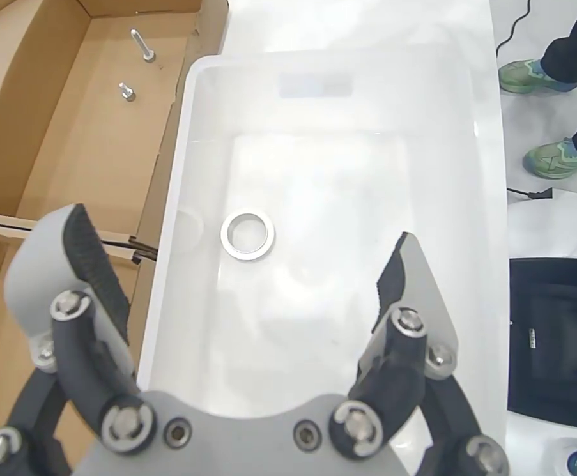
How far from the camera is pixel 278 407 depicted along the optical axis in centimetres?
25.6

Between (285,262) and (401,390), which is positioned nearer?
(401,390)

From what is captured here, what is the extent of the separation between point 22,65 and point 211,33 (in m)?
0.224

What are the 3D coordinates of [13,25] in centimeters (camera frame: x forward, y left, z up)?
(32.2, 36.0, 28.1)

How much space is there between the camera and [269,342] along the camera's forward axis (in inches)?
10.53

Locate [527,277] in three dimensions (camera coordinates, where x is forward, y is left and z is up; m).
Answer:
(0.713, -0.509, -0.084)

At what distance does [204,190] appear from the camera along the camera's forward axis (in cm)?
30.2

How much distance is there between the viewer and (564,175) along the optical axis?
1.049 meters

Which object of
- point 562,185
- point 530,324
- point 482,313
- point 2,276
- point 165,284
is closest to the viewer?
point 165,284

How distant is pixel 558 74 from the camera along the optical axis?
103.6 cm

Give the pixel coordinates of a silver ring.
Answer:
(246,236)

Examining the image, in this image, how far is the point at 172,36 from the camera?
1.140 ft

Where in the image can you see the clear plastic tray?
(330,55)

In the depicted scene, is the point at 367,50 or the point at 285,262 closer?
the point at 367,50

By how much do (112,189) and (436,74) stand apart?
0.317 m

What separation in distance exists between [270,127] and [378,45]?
0.496ft

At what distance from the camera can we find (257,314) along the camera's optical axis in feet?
0.896

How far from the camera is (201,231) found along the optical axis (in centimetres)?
29.2

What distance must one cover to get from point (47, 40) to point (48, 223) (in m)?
0.408
